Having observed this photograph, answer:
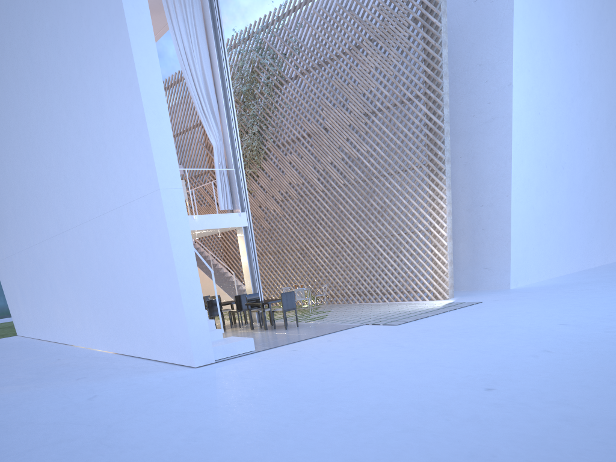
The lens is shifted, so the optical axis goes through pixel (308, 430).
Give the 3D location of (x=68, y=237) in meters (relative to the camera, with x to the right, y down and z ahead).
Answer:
(-2.75, -2.21, 5.69)

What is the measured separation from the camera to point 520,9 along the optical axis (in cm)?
599

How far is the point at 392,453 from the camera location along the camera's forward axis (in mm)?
1957

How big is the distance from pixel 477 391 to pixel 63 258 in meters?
5.56

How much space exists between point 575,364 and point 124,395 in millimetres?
2940

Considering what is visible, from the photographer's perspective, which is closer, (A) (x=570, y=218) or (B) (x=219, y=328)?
(B) (x=219, y=328)

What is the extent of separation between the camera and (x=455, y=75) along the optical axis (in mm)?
6660

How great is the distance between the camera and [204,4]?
560 cm

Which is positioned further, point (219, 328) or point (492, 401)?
point (219, 328)

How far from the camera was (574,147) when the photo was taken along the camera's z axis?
7409 millimetres

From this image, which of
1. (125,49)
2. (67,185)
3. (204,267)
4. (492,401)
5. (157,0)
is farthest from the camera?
(204,267)

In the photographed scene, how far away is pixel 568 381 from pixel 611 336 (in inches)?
46.9

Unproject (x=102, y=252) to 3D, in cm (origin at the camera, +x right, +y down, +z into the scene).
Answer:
(-209, -180, 503)

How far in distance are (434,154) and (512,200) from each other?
1284 mm

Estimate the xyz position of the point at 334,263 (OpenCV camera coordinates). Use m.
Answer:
(0.42, -2.60, 7.73)

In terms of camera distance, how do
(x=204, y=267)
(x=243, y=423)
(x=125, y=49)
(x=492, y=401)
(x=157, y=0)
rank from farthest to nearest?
(x=204, y=267) > (x=157, y=0) > (x=125, y=49) > (x=243, y=423) > (x=492, y=401)

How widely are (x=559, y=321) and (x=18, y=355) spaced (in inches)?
258

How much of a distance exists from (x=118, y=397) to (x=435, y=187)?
4.93 metres

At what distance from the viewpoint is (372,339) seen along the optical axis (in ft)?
14.7

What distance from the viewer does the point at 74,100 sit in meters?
4.43

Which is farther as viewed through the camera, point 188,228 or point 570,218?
point 570,218

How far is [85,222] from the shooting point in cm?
514

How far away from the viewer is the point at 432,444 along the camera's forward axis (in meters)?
2.00
